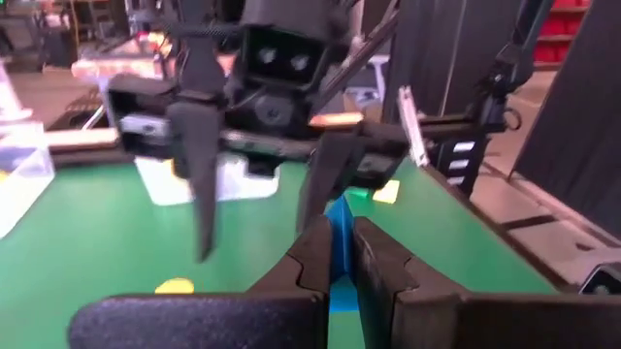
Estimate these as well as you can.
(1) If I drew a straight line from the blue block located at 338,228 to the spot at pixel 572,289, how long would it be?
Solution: ~35.4 cm
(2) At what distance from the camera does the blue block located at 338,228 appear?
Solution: ~9.7 cm
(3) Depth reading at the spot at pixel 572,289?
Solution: ~31.8 cm
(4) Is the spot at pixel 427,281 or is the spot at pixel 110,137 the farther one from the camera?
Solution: the spot at pixel 110,137
